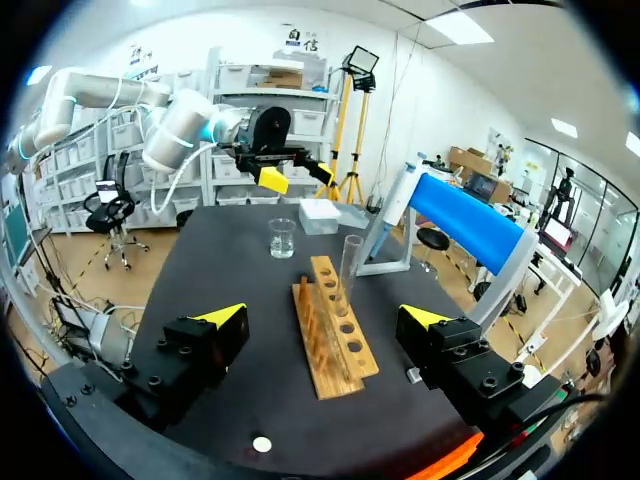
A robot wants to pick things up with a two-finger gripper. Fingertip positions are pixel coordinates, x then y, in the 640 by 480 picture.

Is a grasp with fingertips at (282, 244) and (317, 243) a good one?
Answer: No

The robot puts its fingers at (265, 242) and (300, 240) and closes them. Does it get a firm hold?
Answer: Yes

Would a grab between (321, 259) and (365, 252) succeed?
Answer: Yes

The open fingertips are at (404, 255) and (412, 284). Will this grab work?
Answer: No

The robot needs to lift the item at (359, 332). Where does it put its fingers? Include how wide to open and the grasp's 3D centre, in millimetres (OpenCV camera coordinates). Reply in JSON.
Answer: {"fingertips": [[340, 247], [360, 279]], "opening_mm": 61, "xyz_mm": [29, 34, 243]}

